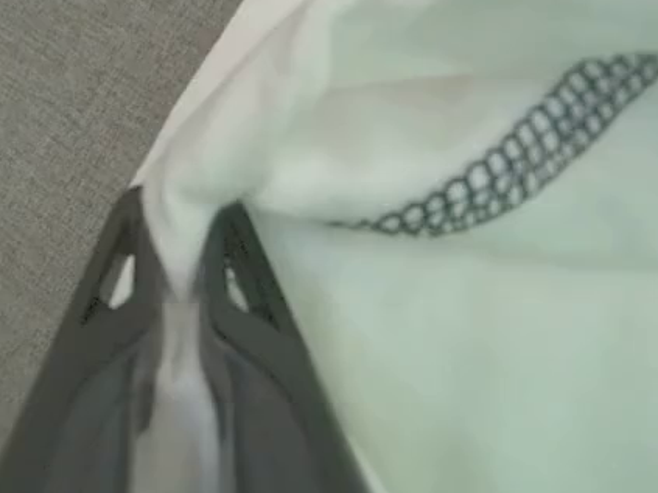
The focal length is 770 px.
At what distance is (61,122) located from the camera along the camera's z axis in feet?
0.544

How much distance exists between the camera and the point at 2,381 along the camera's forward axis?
6.30 inches

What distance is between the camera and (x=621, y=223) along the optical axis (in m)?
0.126

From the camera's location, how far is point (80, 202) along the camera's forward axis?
16.2 centimetres

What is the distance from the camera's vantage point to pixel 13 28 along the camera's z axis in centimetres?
17.2

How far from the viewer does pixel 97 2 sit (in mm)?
168

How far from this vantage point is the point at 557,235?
126mm

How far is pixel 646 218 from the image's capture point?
12.6 cm

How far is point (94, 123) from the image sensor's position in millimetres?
164

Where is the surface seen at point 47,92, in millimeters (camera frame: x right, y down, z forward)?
(-65, -35, 168)
